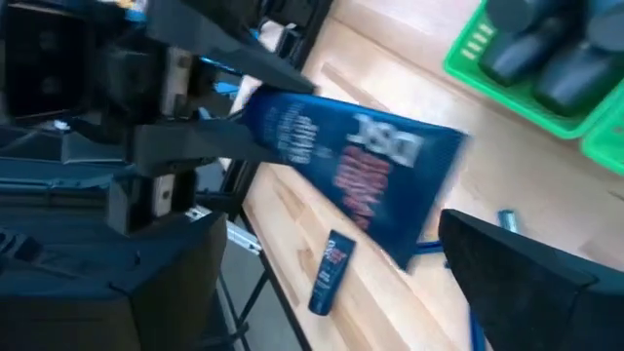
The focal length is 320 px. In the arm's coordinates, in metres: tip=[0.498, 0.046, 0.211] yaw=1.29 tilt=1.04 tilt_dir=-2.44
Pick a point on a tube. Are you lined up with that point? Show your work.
Tube: at (356, 175)
Spot straight below the gripper: (562, 223)
Error right in the image ≈ 0.011 m, after correcting for the viewing angle (in raw pixels, the point is left of the landing spot)
Error up in the image ≈ 0.018 m
Image right, in the arm's axes = (cos(yaw), sin(yaw)) = (cos(1.29), sin(1.29)) = (0.277, 0.961)
Image up, in the arm's axes = (-sin(yaw), cos(yaw)) = (-0.961, 0.277)
Move = error right × image right + error up × image up = 0.011 × (0.277, 0.961) + 0.018 × (-0.961, 0.277) = (-0.014, 0.016) m
New position = tip + move = (0.498, 0.046) + (-0.014, 0.016) = (0.484, 0.062) m
Length of the move = √((-0.014)² + 0.016²) = 0.021 m
Lined up (within 0.02 m)? 0.021 ≥ 0.02, so no
